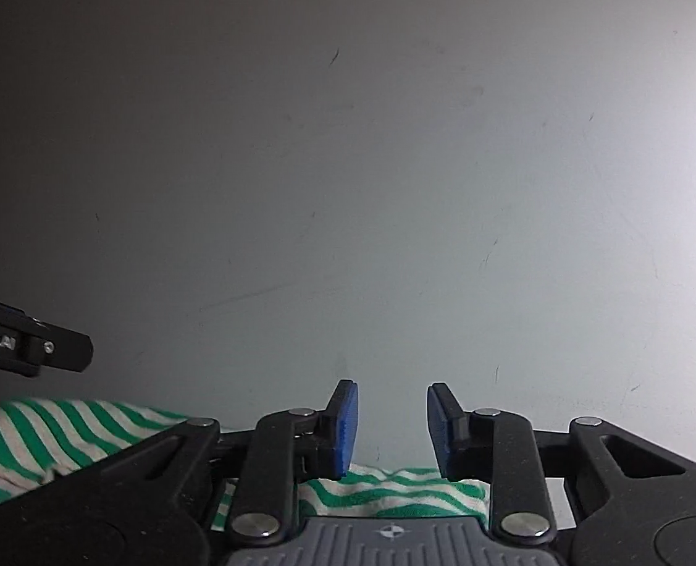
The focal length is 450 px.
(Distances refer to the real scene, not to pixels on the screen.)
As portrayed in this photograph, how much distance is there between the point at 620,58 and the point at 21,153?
2.009ft

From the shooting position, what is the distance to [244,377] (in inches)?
15.23

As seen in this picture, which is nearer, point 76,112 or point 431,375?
point 431,375

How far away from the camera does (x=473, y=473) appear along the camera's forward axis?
0.313 ft

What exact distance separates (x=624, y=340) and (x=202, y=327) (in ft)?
1.156

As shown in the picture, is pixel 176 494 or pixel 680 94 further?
pixel 680 94

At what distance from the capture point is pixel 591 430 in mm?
83

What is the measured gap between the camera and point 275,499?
0.065 m

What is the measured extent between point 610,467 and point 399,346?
0.290m

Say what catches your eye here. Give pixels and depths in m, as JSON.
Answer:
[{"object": "pale wall", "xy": [397, 125], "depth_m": 0.333}]

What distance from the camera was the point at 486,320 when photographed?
33.8cm

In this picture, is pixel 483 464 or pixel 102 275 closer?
pixel 483 464

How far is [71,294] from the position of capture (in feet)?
1.388

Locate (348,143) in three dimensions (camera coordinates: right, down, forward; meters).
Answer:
(-0.001, -0.106, 0.343)

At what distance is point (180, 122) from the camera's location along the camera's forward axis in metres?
0.371

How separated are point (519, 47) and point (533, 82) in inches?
1.23

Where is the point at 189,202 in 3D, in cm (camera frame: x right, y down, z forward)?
(-13.8, -6.8, 37.8)

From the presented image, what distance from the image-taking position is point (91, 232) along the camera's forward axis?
0.407 metres
